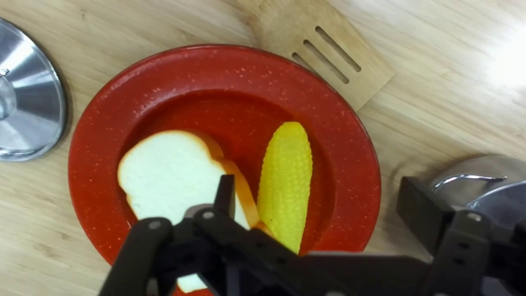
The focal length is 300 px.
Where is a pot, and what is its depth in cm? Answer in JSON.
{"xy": [489, 164], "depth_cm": 23.6}
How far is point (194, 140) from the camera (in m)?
0.224
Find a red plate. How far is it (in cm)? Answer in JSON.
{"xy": [357, 197], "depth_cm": 25.2}
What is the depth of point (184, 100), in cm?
23.2
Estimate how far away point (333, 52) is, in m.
0.221
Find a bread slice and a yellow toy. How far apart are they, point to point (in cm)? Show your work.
Bread slice: at (172, 172), depth ≈ 23.6 cm
Yellow toy: at (285, 181), depth ≈ 23.0 cm
Gap in the image plane ≈ 8.8 cm
Depth gap = 23.6 - 23.0 = 0.6 cm
Straight-line distance = √(gap in the image plane² + depth gap²) = √(8.8² + 0.6²) = 8.8 cm
